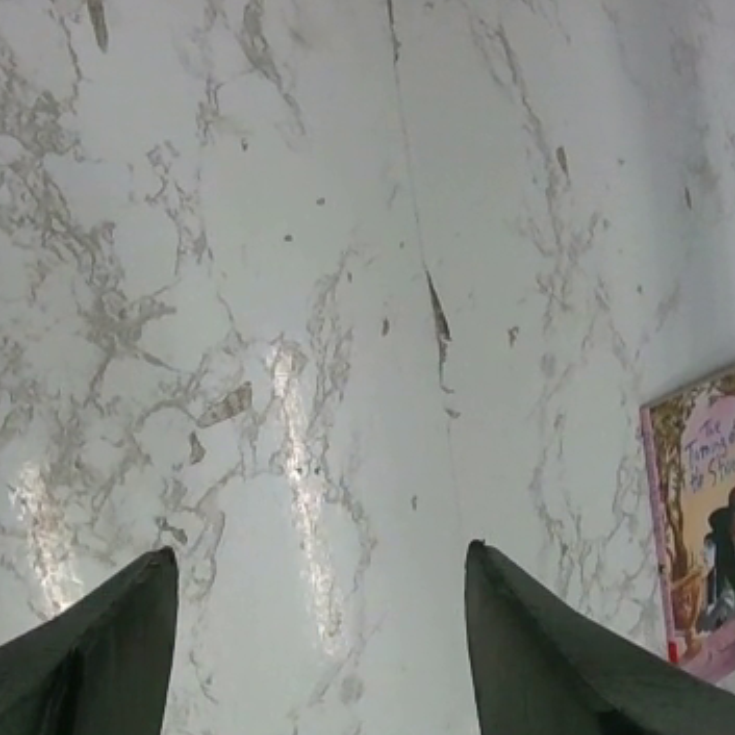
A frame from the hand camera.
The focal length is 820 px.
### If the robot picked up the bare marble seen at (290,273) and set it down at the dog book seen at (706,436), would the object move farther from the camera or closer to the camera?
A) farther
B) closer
A

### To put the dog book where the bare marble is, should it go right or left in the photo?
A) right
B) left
B

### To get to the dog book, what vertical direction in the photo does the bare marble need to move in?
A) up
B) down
B

